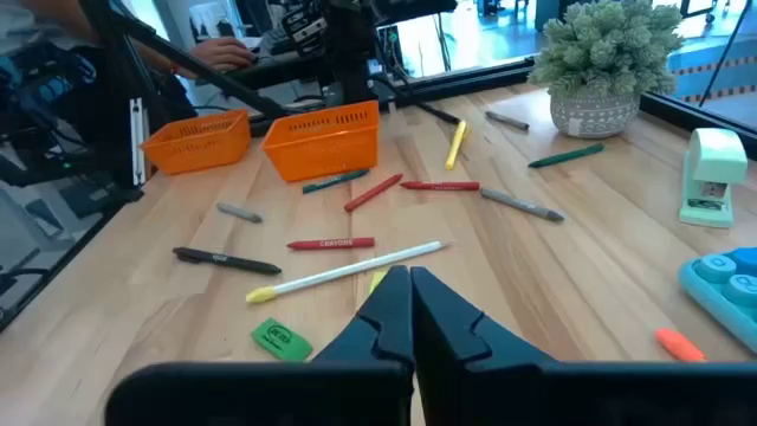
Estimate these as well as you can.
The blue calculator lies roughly 23.1 cm from the fingertips.
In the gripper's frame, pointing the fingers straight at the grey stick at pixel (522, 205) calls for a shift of 12.8 cm right and 6.1 cm down.
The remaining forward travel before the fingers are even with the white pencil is 17.8 cm.
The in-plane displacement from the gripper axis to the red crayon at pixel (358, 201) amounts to 2.8 cm left and 7.8 cm down.
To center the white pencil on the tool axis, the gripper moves 10.4 cm left and 11.7 cm down.
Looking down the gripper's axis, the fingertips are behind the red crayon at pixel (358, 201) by 30.5 cm.
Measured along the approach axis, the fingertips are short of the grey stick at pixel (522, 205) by 24.5 cm.
